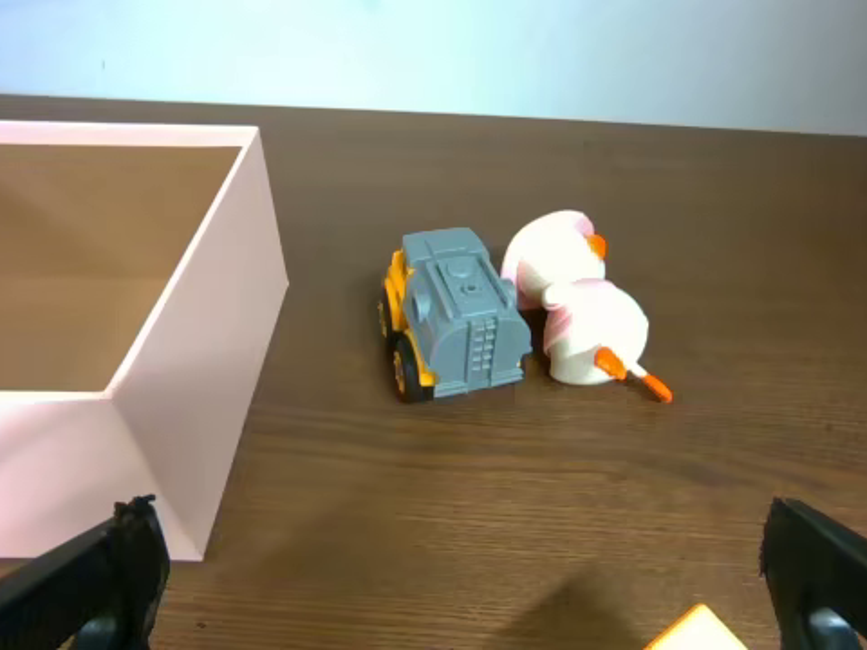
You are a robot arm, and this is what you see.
Q1. What forward advance puts the fingertips level with the truck near (x=456, y=331) in centimetres?
A1. Approx. 16 cm.

